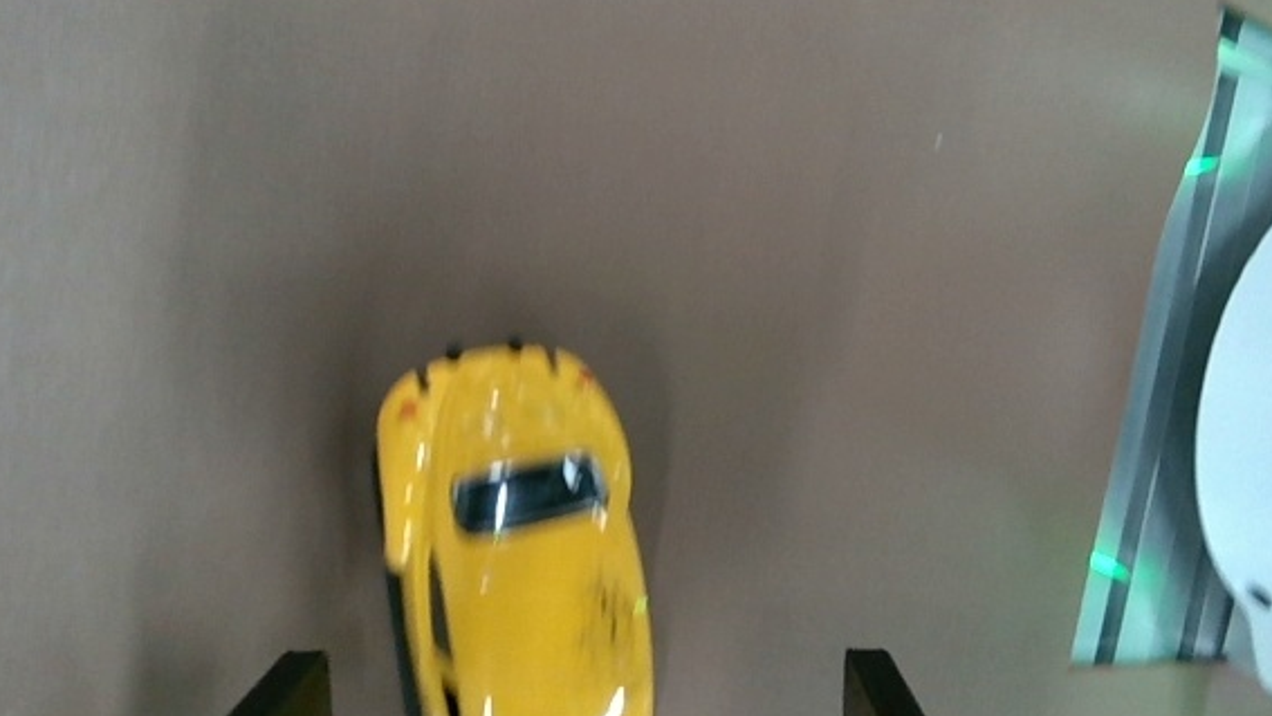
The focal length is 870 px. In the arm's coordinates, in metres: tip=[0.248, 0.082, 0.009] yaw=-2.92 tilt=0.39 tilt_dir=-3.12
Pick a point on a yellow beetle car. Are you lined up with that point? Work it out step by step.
Yellow beetle car: at (519, 609)
Spot straight below the gripper: (589, 666)
Error right in the picture ≈ -0.017 m
Error up in the picture ≈ 0.022 m
Picture right, in the arm's axes = (cos(yaw), sin(yaw)) = (cos(-2.92), sin(-2.92)) = (-0.976, -0.220)
Picture up, in the arm's axes = (-sin(yaw), cos(yaw)) = (0.220, -0.976)
Move = error right · picture right + error up · picture up = -0.017 · (-0.976, -0.220) + 0.022 · (0.220, -0.976) = (0.021, -0.018) m
New position = tip + move = (0.248, 0.082) + (0.021, -0.018) = (0.269, 0.064) m
Length of the move = √(0.021² + (-0.018)²) = 0.028 m
Lined up (within 0.02 m)? 0.028 ≥ 0.02, so no
